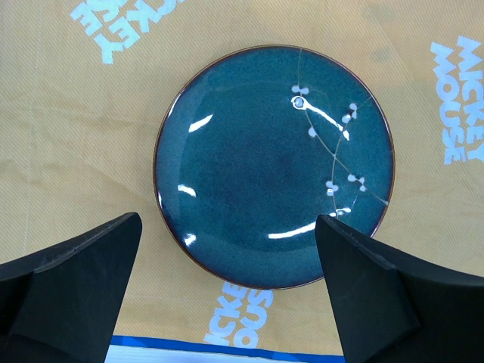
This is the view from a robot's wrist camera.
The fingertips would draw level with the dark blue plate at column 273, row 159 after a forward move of 11.3 cm.
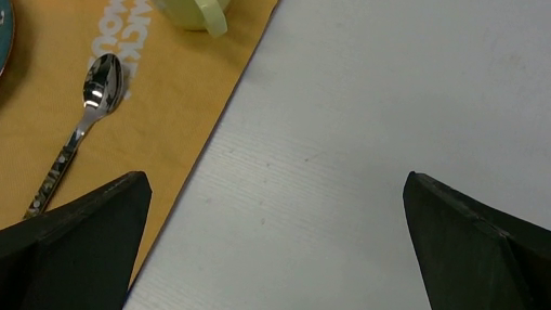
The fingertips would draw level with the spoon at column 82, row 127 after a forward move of 17.9 cm.
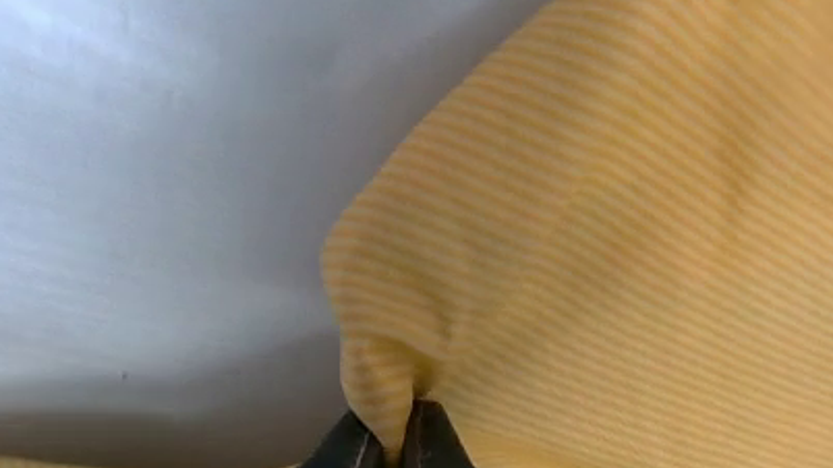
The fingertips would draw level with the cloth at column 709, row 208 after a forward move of 2.7 cm.
